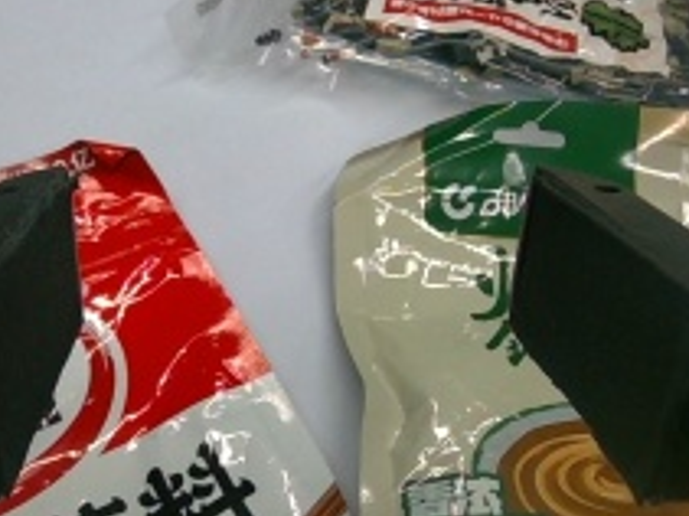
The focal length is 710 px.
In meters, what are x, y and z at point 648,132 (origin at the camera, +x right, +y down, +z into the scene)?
(0.101, -0.042, 0.251)

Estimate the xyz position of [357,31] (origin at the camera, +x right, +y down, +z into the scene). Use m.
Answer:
(0.004, -0.091, 0.284)

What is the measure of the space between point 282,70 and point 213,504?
17.8 centimetres

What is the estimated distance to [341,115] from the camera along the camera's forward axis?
273 millimetres

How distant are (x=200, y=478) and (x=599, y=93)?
201 mm

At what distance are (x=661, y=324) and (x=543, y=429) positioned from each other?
11.3 centimetres

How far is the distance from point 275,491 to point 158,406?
0.127 ft

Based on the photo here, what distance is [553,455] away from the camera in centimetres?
18.5

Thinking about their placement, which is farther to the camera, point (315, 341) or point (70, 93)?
point (70, 93)

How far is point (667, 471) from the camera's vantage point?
86 millimetres

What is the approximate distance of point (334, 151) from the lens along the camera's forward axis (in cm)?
26.1

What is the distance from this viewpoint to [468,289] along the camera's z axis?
23.1cm

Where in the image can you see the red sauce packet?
[53,507]

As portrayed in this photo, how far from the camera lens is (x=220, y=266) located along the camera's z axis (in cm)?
22.3

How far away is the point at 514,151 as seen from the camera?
24.3 cm

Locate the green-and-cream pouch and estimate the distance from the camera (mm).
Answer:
(524,396), 197 mm

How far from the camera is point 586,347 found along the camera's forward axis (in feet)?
0.322

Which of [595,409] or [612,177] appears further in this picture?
[612,177]

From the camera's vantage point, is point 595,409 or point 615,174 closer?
point 595,409
